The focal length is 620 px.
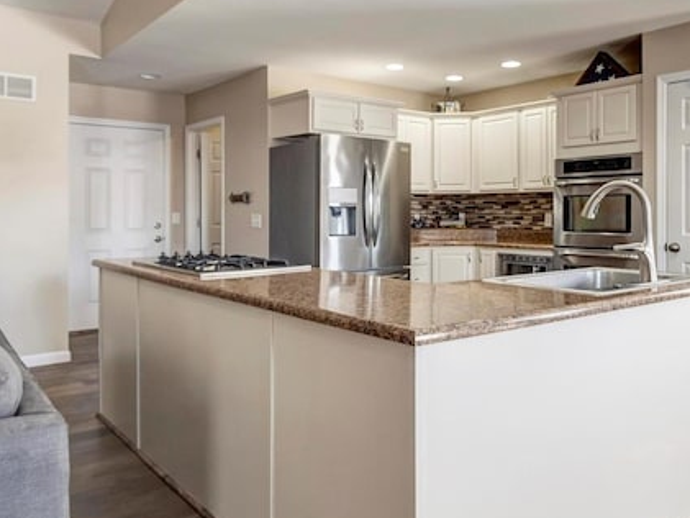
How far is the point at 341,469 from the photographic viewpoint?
65.7 inches

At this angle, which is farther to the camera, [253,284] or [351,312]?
[253,284]

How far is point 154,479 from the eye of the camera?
2786 millimetres

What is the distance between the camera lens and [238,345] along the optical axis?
2.16 metres

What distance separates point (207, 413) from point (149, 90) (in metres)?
4.74

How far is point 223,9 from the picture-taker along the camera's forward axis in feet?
12.0

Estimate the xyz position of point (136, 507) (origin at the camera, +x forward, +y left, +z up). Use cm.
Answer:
(254, 80, -96)

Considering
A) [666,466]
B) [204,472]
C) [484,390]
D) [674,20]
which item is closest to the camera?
[484,390]

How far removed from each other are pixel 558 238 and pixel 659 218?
779 mm

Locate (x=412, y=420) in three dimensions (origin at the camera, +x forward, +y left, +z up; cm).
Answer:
(143, -16, -37)

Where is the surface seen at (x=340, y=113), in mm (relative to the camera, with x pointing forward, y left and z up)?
(4834, 33, 1135)

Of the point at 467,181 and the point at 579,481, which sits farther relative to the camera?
the point at 467,181

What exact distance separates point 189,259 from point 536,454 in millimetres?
1911

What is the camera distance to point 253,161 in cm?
539

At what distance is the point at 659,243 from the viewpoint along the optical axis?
13.0 ft

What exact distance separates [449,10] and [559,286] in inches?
77.4

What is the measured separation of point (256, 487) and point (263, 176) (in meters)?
3.51

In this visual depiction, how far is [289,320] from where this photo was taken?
1.88m

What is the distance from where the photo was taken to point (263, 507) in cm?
204

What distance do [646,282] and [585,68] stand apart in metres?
3.25

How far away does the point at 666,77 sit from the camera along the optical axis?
3.82 metres

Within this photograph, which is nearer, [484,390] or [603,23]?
[484,390]

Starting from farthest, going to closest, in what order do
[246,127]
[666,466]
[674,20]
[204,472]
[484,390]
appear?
[246,127], [674,20], [204,472], [666,466], [484,390]
